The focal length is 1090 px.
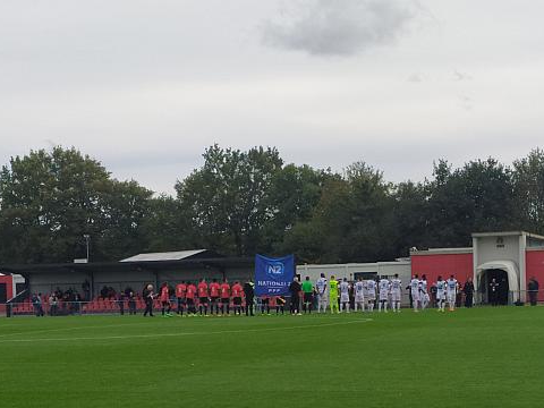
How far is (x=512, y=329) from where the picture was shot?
30705 mm

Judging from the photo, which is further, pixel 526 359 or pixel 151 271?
pixel 151 271

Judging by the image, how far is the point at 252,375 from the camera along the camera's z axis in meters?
19.5

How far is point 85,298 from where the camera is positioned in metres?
76.4

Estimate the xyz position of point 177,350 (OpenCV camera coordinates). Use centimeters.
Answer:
(-226, 351, 2612)

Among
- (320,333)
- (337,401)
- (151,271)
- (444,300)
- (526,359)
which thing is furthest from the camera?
(151,271)

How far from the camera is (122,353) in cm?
2601

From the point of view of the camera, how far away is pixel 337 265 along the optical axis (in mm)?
64148

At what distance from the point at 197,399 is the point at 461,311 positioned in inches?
1358

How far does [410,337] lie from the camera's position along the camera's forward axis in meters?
28.7

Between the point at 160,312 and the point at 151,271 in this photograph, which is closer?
the point at 160,312

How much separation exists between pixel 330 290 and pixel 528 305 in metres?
10.3

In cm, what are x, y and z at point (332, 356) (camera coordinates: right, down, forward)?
(128, 323, 2306)

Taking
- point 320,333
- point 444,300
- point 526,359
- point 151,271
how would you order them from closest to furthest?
point 526,359
point 320,333
point 444,300
point 151,271

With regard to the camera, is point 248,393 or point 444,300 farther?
point 444,300

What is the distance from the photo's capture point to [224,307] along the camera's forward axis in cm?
5747

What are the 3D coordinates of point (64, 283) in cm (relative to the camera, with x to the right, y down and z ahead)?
(-1476, 567, 7755)

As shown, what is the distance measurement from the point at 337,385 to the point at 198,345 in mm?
11167

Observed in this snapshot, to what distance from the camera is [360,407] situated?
1485 centimetres

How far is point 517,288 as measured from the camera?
58166mm

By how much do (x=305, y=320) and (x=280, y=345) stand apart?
53.1 feet

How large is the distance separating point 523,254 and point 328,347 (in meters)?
35.2

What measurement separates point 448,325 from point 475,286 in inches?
1016
